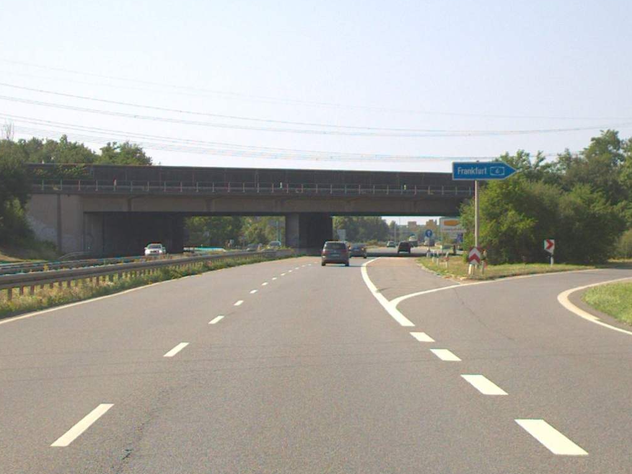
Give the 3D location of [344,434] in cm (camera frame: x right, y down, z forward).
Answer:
(23, 157, 1705)

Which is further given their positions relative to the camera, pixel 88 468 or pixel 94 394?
pixel 94 394

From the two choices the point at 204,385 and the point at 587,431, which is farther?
the point at 204,385

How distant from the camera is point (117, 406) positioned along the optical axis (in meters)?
19.0

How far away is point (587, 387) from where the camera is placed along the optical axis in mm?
23380

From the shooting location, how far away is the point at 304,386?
22402 mm

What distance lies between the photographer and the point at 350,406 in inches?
775

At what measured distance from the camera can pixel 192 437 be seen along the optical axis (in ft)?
54.4

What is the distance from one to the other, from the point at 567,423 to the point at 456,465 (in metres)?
3.88

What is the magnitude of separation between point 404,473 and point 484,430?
348cm

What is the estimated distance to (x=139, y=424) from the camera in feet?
57.9

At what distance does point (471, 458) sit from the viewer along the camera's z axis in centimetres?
1534

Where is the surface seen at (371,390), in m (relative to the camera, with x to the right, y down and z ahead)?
(0.58, 1.60, 22.27)

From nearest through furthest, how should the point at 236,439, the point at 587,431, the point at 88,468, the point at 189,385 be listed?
the point at 88,468 → the point at 236,439 → the point at 587,431 → the point at 189,385

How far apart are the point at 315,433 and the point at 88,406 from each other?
291 centimetres

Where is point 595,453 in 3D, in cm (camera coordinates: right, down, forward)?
(207, 160, 1571)

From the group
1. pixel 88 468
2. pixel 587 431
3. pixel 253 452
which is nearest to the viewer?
pixel 88 468

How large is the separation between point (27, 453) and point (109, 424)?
2542 millimetres

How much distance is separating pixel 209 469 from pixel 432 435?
3403mm

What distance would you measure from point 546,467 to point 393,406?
5144 mm

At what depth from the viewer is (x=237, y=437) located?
16.6 m

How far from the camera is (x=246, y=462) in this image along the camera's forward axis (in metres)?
14.8

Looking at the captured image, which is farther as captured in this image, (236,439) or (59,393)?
(59,393)
